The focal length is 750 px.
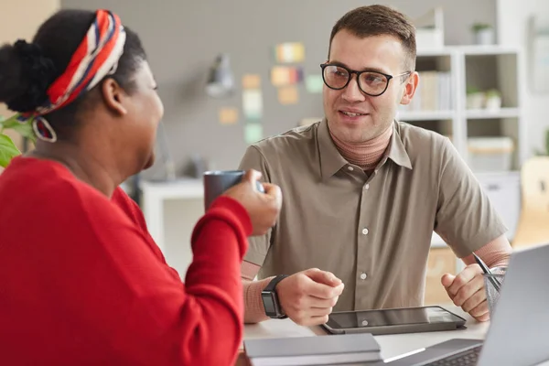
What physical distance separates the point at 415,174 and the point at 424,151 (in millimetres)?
74

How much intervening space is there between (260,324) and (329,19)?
3726mm

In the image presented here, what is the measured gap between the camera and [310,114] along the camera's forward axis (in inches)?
199

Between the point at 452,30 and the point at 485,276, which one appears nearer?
the point at 485,276

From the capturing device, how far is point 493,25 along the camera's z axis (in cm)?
520

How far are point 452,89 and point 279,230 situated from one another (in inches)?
122

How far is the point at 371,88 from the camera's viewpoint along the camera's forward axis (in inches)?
73.7

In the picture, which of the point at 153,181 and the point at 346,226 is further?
the point at 153,181

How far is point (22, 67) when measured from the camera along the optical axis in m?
1.01

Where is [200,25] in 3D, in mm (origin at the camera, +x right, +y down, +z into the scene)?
(-480, -1029, 4867)

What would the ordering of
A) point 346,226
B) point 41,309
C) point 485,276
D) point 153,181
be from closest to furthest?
point 41,309, point 485,276, point 346,226, point 153,181

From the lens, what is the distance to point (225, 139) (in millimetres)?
4945

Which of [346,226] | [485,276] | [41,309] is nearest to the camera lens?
[41,309]

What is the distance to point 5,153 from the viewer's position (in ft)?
5.89

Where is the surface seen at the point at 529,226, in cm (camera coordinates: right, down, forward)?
(146, 25, 428)

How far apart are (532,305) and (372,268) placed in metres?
0.73

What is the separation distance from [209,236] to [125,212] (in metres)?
0.31

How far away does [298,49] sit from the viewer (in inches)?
197

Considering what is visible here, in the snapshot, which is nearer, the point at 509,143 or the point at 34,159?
the point at 34,159

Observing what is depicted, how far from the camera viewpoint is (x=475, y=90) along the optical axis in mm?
4961

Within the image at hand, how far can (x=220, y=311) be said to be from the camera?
1.01 metres

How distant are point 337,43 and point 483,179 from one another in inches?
120

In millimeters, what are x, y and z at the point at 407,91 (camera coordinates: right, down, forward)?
(363, -251, 2035)
